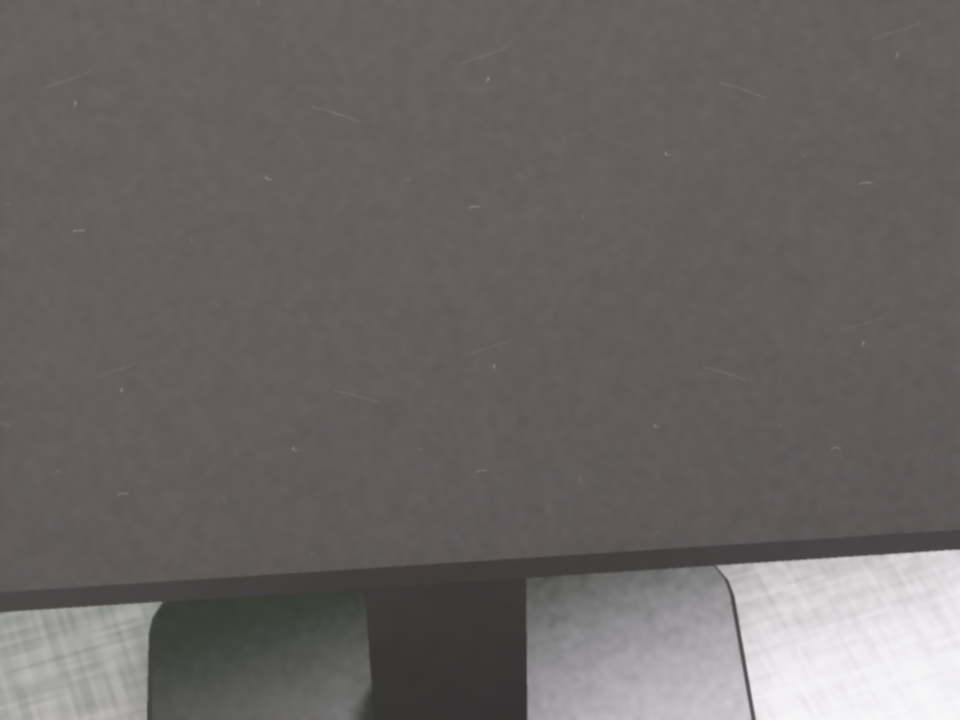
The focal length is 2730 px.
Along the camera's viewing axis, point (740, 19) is 74.8 centimeters out.
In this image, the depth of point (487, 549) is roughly 90.0 centimeters.
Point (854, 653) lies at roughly 101.8 centimeters from the camera.
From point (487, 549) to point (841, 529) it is 11.8 centimeters.
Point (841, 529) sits 90.5 centimeters from the camera.
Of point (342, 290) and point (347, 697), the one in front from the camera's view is point (342, 290).
